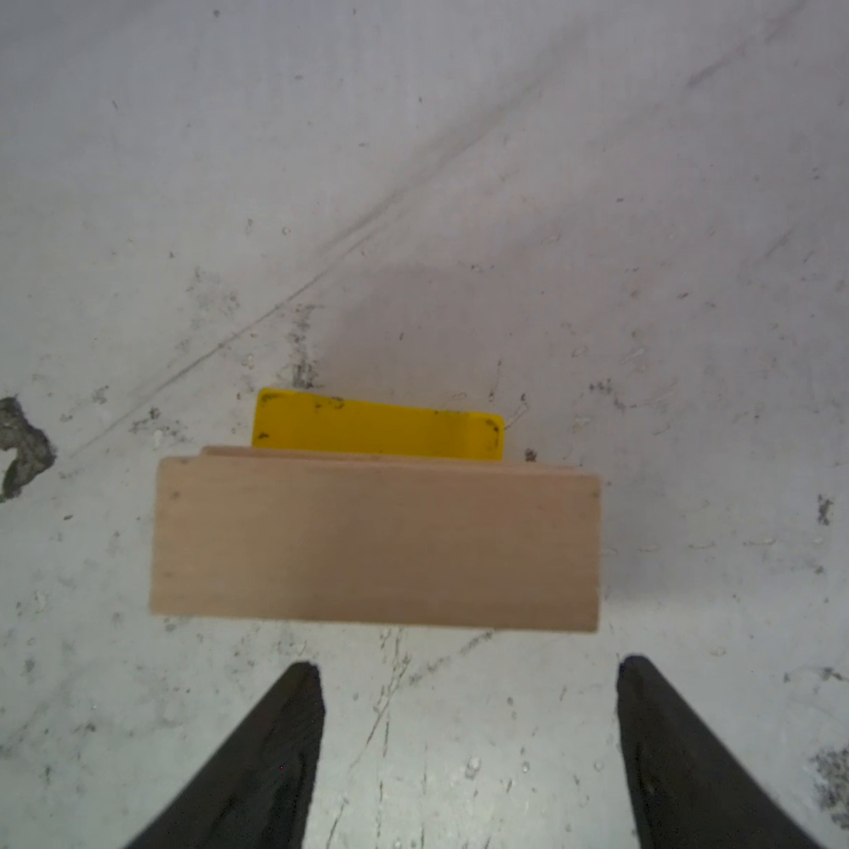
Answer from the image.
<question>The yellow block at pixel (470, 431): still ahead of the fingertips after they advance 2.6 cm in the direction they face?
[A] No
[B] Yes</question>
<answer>[B] Yes</answer>
